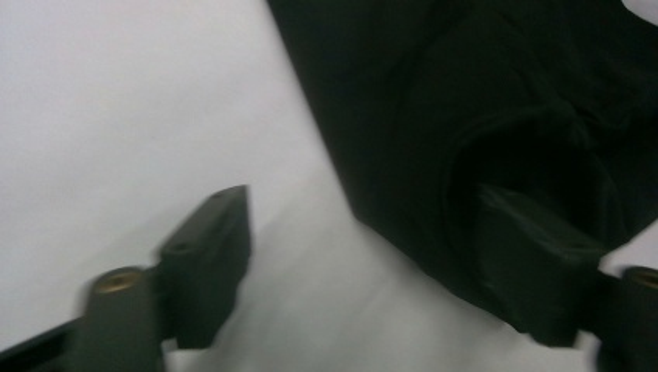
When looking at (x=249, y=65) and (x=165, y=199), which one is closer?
(x=165, y=199)

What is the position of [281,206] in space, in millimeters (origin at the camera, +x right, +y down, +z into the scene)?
(-18, 8, 129)

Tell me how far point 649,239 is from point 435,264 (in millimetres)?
142

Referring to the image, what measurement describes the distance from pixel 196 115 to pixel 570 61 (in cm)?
22.2

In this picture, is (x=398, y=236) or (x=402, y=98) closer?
(x=398, y=236)

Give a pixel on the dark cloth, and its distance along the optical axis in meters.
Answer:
(481, 140), 0.162 meters

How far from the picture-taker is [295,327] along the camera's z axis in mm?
109

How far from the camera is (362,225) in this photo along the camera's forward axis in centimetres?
11.7

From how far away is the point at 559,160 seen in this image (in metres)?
0.171

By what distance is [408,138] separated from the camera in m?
0.148

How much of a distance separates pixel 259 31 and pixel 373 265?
0.432 feet

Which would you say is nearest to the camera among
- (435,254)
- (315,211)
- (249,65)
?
(435,254)

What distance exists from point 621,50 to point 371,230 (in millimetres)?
239

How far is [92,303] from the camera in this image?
58 mm

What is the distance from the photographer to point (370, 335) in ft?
0.368

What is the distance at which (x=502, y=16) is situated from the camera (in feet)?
0.696

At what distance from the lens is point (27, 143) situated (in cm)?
12.3

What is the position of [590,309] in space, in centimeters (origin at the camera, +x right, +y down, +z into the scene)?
(5.2, 2.5, 6.6)
